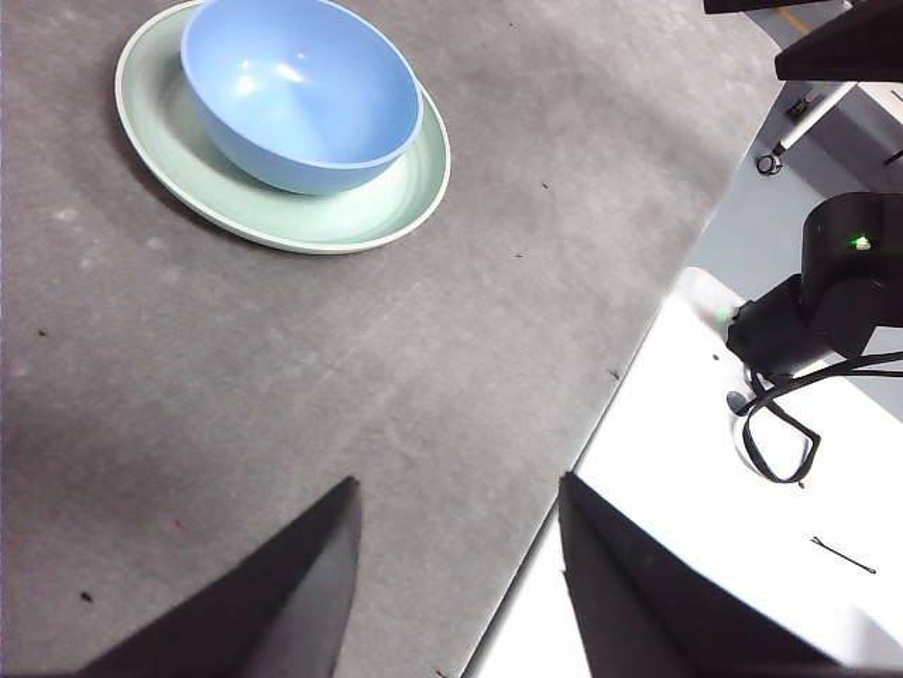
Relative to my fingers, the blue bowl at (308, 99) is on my left.
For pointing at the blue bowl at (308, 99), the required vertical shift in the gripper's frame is up.
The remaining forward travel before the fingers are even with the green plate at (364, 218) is 0.301 metres.
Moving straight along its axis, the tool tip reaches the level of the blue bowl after 0.346 metres.
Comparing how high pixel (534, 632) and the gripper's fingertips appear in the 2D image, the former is lower.
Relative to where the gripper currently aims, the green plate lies 0.063 metres left and 0.001 metres up.
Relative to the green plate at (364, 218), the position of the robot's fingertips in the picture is lower.
